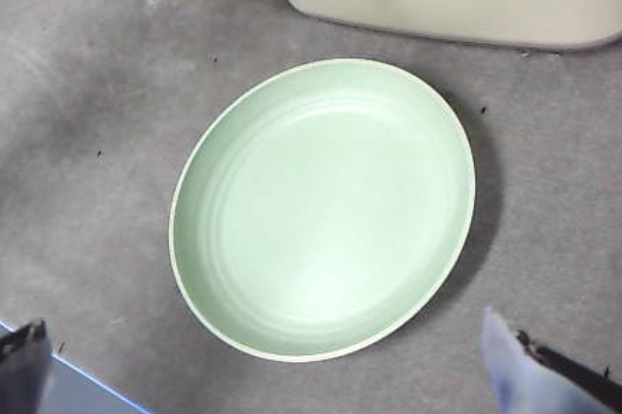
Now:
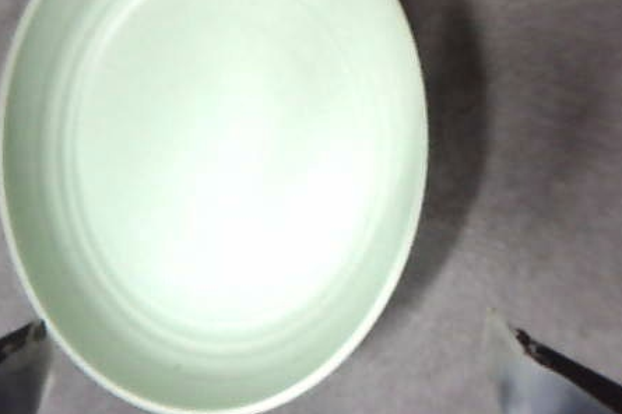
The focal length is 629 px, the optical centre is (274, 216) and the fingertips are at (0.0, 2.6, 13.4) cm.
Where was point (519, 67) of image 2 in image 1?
[520, 168]
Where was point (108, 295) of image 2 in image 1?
[231, 300]
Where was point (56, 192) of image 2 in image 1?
[206, 236]
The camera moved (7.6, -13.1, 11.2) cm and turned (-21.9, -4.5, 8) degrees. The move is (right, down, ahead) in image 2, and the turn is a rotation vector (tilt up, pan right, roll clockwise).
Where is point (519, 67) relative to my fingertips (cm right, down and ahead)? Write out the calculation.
Match in image 1: (520, 168)
Lens distortion: small
Without the rotation = (520, 168) rotated by (21.9, 4.5, -8) degrees = (586, -147)
Parallax in y = -147 - 67 = -214 px
Pixels from centre = -147 - 216 = -363 px
Depth = (focal length · move down - pixels from centre · move ahead) / parallax = (629 · (-13.1) - (-363) · 11.2) / (-214) = (-8239.9 - (-4065.6)) / (-214) = -4174.3 / (-214) = 19.5 cm
Right of the camera = (x - centre x) · depth / focal length = (519 - 274) · 19.5 / 629 = 7.6 cm
Down from the camera = (y - centre y) · depth / focal length = (67 - 216) · 19.5 / 629 = -4.6 cm
From the fingertips = (right, down, depth) - fingertips = (7.6, -4.6, 19.5) - (0.0, 2.6, 13.4) = (7.6, -7.2, 6.1) cm
Between the fingers? no
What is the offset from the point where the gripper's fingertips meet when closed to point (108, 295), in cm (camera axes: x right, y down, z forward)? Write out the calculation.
Match in image 1: (231, 300)
Lens distortion: small
Without the rotation = (231, 300) rotated by (21.9, 4.5, -8) degrees = (276, 58)
Parallax in y = 58 - 295 = -237 px
Pixels from centre = 58 - 216 = -158 px
Depth = (focal length · move down - pixels from centre · move ahead) / parallax = (629 · (-13.1) - (-158) · 11.2) / (-237) = (-8239.9 - (-1769.6)) / (-237) = -6470.3 / (-237) = 27.3 cm
Right of the camera = (x - centre x) · depth / focal length = (108 - 274) · 27.3 / 629 = -7.2 cm
Down from the camera = (y - centre y) · depth / focal length = (295 - 216) · 27.3 / 629 = 3.4 cm
From the fingertips = (right, down, depth) - fingertips = (-7.2, 3.4, 27.3) - (0.0, 2.6, 13.4) = (-7.2, 0.8, 13.9) cm
Between the fingers? no
